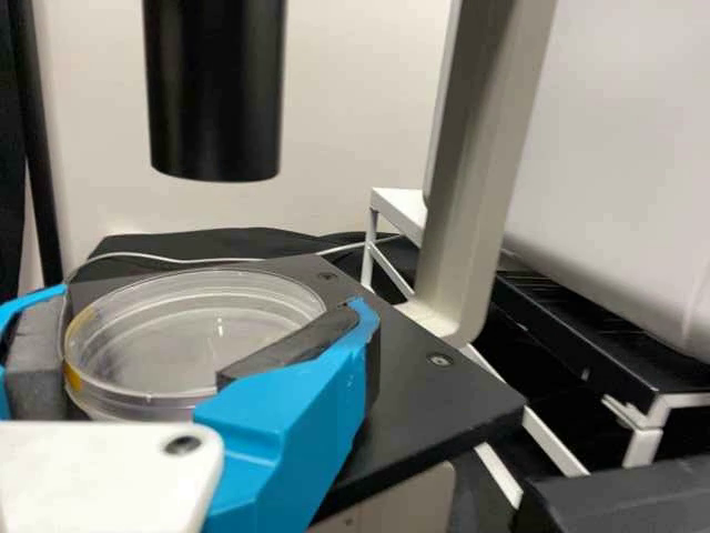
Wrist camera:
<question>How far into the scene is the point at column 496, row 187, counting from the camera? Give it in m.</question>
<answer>0.244m</answer>
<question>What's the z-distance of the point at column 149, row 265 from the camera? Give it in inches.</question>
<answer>28.1in</answer>
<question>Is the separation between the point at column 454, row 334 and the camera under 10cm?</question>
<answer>no</answer>
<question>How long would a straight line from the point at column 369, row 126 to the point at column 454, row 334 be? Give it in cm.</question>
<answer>64.0cm</answer>
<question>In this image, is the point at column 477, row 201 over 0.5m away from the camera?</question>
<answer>no</answer>
